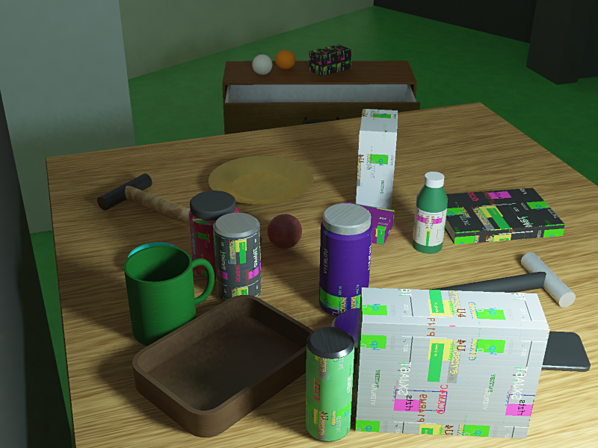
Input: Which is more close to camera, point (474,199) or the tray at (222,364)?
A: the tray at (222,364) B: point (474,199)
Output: A
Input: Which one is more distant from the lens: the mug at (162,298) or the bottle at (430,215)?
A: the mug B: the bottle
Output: B
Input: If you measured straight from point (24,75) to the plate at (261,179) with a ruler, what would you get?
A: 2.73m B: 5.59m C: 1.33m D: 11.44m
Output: C
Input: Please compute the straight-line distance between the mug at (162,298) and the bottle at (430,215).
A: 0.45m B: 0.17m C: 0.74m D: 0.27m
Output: A
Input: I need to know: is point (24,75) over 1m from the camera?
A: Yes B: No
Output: A
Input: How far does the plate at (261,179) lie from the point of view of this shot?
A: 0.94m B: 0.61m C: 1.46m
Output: C
